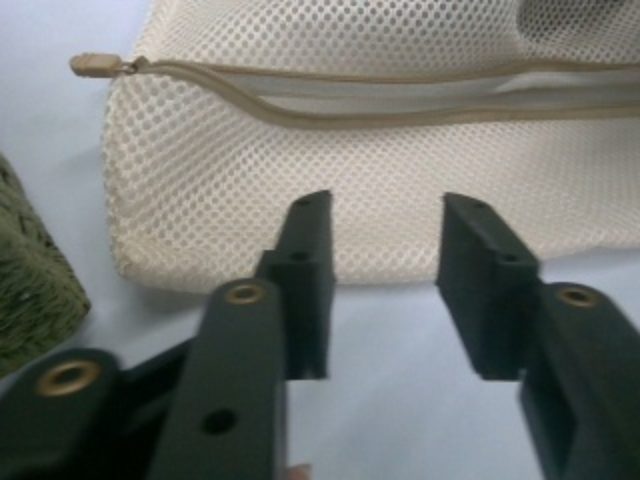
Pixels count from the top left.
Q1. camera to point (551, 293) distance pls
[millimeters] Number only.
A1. 73

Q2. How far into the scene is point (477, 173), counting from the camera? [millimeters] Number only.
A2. 180

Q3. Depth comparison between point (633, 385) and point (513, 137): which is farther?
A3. point (513, 137)

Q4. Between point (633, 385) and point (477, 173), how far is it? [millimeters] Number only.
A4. 139

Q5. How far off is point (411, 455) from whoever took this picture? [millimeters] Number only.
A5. 127

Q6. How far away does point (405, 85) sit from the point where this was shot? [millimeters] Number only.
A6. 183

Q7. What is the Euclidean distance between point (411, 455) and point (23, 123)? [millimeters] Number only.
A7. 190

